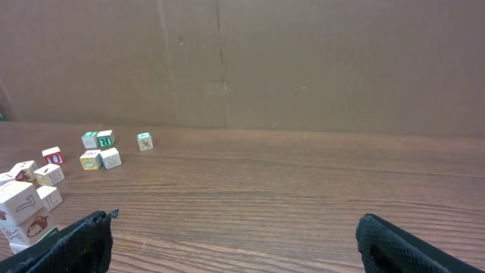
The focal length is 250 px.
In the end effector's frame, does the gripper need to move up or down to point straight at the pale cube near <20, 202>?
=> down
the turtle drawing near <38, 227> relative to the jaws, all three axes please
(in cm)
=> 24.7 left / 15.3 down / 15.0 forward
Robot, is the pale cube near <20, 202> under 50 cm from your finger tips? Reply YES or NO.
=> YES
